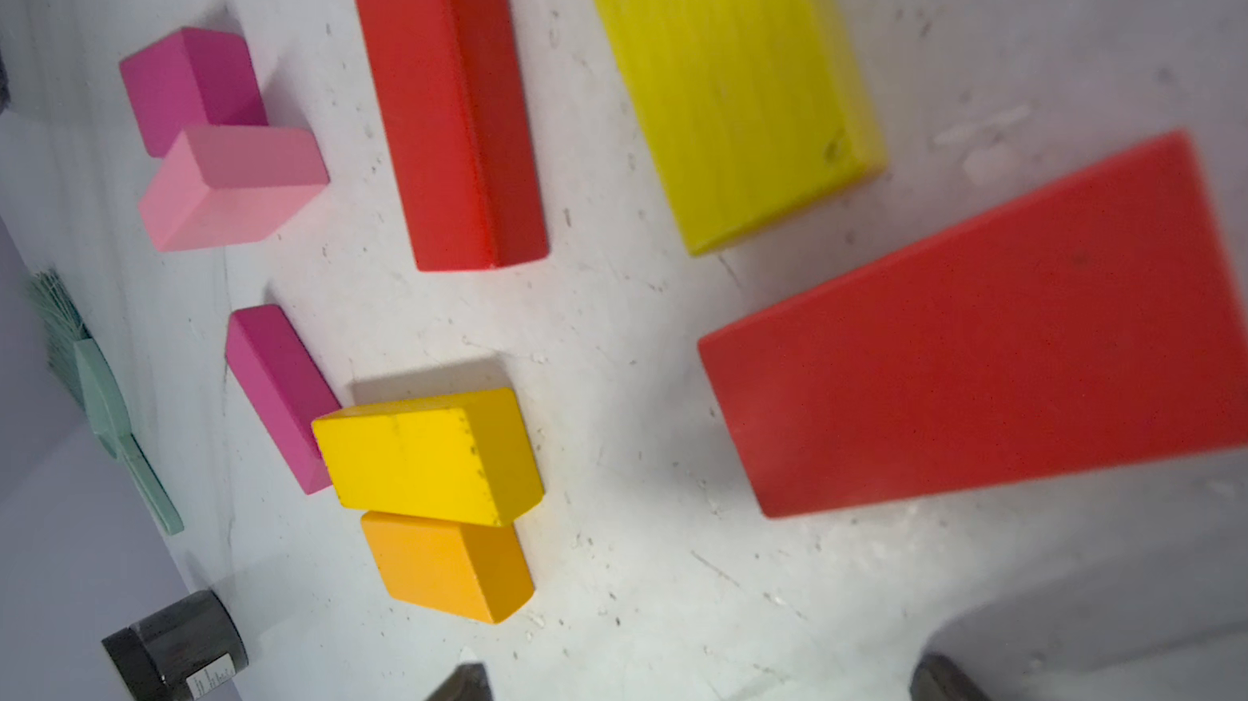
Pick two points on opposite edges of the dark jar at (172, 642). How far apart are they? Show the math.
Actual size ≈ 6.7 cm
Edges: (155, 612), (202, 696)
Size in the image = √((202 − 155)² + (696 − 612)²) = 96 px
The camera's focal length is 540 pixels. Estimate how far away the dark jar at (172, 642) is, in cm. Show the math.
Distance from the camera = focal length × actual size ÷ size in the image = 540 × 6.7 ÷ 96 = 37.7 cm
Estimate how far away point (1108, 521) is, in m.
0.075
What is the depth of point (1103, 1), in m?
0.061
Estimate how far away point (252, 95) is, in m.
0.162
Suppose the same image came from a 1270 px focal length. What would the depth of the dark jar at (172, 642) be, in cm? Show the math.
Distance from the camera = focal length × actual size ÷ size in the image = 1270 × 6.7 ÷ 96 = 88.6 cm
